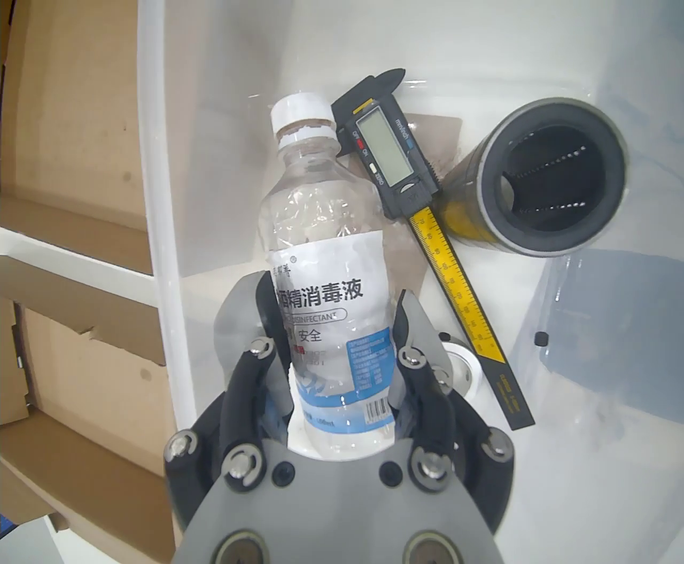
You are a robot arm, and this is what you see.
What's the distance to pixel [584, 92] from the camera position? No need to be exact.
12 centimetres

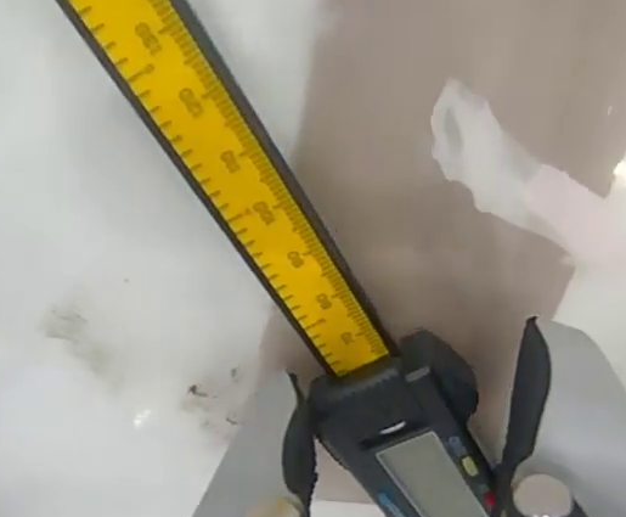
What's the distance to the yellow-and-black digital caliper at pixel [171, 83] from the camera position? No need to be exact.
10 centimetres

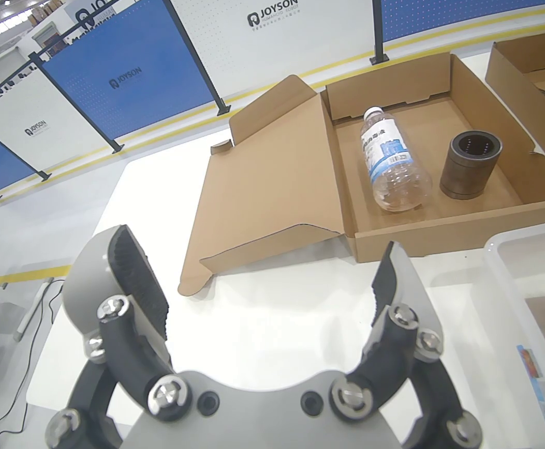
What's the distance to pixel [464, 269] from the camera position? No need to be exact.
28 centimetres

